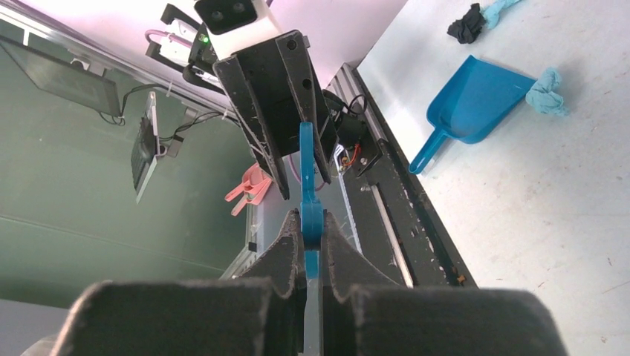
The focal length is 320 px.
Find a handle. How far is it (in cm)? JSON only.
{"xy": [438, 136], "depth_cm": 46.7}
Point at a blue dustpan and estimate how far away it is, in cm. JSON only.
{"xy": [484, 90], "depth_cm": 44.5}
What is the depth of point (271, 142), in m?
0.249
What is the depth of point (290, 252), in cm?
9.1
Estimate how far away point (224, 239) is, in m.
1.694
